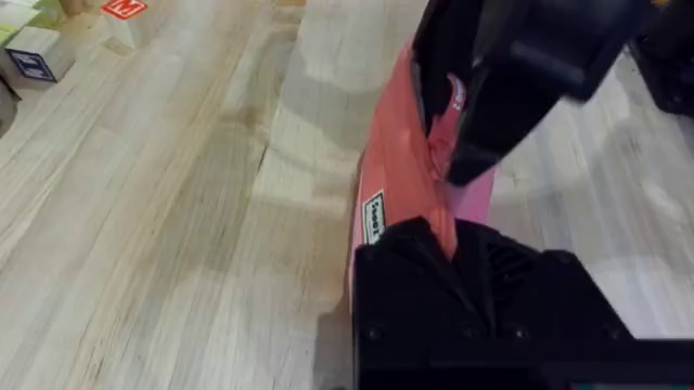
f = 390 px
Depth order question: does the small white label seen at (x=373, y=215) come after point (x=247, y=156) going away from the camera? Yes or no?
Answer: No.
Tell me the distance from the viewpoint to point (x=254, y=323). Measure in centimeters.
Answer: About 24.5cm.
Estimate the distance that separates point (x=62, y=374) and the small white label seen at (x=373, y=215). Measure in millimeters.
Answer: About 195mm.
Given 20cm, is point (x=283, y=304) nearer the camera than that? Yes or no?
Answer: No.
